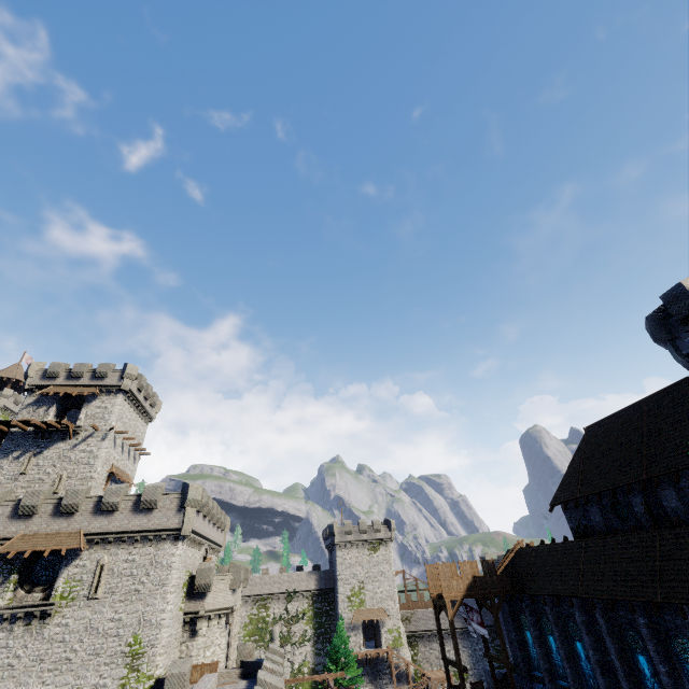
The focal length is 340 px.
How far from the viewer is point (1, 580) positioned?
2569 centimetres

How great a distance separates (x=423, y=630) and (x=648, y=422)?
168ft

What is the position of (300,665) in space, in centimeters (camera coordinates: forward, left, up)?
(5122, 648, -4778)

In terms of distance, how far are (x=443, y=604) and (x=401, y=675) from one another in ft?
114

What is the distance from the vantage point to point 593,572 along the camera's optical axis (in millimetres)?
22781

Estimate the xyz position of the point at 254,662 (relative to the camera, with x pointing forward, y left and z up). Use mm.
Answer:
(26906, 7021, -24846)

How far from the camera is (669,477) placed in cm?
2089

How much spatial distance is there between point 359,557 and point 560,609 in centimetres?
3893

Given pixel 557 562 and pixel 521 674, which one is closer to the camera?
pixel 557 562

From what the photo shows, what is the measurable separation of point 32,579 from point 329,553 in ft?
154

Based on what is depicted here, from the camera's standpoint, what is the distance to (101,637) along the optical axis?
24.8 m

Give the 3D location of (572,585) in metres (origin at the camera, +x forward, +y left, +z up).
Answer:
(23.92, -15.81, -16.71)

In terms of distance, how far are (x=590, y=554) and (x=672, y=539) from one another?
6.17 m

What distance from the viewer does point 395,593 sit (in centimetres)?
5569

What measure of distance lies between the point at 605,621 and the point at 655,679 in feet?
9.45

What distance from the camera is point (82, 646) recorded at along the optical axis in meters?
24.4

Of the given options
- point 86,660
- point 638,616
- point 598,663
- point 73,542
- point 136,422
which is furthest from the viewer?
point 136,422

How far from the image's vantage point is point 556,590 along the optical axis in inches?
985

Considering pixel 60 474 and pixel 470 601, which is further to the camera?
pixel 60 474

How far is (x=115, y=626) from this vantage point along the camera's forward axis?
82.8 ft

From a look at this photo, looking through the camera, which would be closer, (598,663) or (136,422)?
(598,663)

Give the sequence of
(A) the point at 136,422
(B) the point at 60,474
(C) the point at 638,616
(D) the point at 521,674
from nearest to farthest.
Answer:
1. (C) the point at 638,616
2. (D) the point at 521,674
3. (B) the point at 60,474
4. (A) the point at 136,422

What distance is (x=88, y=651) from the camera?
956 inches
